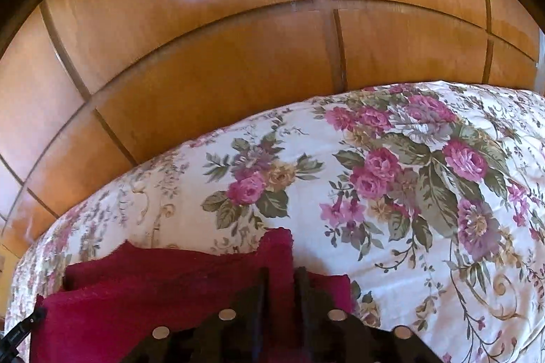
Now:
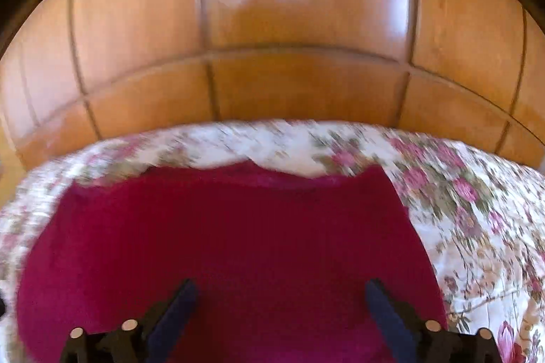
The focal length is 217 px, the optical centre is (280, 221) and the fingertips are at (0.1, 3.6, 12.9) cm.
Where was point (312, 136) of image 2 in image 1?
[211, 159]
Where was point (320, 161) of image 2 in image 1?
[213, 209]
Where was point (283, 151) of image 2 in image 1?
[171, 203]
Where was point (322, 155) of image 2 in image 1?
[218, 192]
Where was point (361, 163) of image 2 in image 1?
[275, 182]
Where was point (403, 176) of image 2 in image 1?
[352, 180]
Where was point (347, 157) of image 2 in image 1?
[253, 180]
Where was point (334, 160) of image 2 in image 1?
[233, 193]
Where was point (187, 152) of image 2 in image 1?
[96, 232]
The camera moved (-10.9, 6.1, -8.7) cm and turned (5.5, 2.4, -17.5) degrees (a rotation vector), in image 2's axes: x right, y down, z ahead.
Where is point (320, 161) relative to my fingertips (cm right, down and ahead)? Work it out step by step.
Same point in image 1: (213, 209)
Lens distortion: small
Corrected for the turn = (213, 209) rotated by (-5.5, -2.4, 17.5) degrees = (207, 208)
Disparity in x = 207 - 320 = -113 px
Pixels from centre = 207 - 280 = -73 px
Depth = (focal length × move right - pixels from centre × move ahead) / disparity = (217 × (-10.9) - (-73) × (-8.7)) / (-113) = (-2365.3 - 635.1) / (-113) = -3000.4 / (-113) = 26.6 cm
Right of the camera ≈ 5.0 cm
Down from the camera ≈ -7.6 cm
From the fingertips = (right, down, depth) - fingertips = (5.0, -7.6, 26.6) - (0.1, 3.6, 12.9) = (4.9, -11.2, 13.7) cm
Is that point where the fingertips would close? no
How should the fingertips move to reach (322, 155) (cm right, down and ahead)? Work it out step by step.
Same point in image 1: (218, 192)
Lens distortion: small
Corrected for the turn = (218, 192) rotated by (-5.5, -2.4, 17.5) degrees = (218, 194)
Disparity in x = 218 - 322 = -104 px
Pixels from centre = 218 - 280 = -62 px
Depth = (focal length × move right - pixels from centre × move ahead) / disparity = (217 × (-10.9) - (-62) × (-8.7)) / (-104) = (-2365.3 - 539.4) / (-104) = -2904.7 / (-104) = 27.9 cm
Right of the camera ≈ 5.6 cm
Down from the camera ≈ -8.9 cm
From the fingertips = (right, down, depth) - fingertips = (5.6, -8.9, 27.9) - (0.1, 3.6, 12.9) = (5.5, -12.5, 15.0) cm
Is that point where the fingertips would close? no
